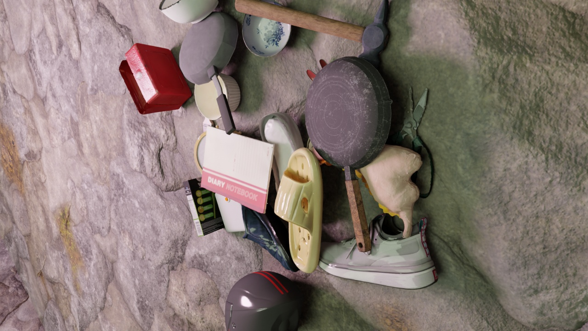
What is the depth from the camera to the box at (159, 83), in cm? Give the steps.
Edges: (136, 43), (169, 110)
Actual size across the line of sight ≈ 19.6 cm
Apparent size = √((169 − 136)² + (110 − 43)²) = 75 px
Focal length ≈ 420 px
Distance from the camera = focal length × actual size / apparent size = 420 × 19.6 / 75 = 109.8 cm
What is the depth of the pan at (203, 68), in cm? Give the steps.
Edges: (230, 17), (226, 133)
Actual size across the line of sight ≈ 25.5 cm
Apparent size = √((230 − 226)² + (133 − 17)²) = 116 px
Distance from the camera = focal length × actual size / apparent size = 420 × 25.5 / 116 = 92.3 cm
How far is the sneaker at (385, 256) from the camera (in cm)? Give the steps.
Edges: (318, 263), (438, 276)
Actual size across the line of sight ≈ 23.2 cm
Apparent size = √((438 − 318)² + (276 − 263)²) = 121 px
Distance from the camera = focal length × actual size / apparent size = 420 × 23.2 / 121 = 80.5 cm
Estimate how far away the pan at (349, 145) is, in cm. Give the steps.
Edges: (375, 68), (359, 250)
Actual size across the line of sight ≈ 32.6 cm
Apparent size = √((375 − 359)² + (250 − 68)²) = 183 px
Distance from the camera = focal length × actual size / apparent size = 420 × 32.6 / 183 = 74.8 cm
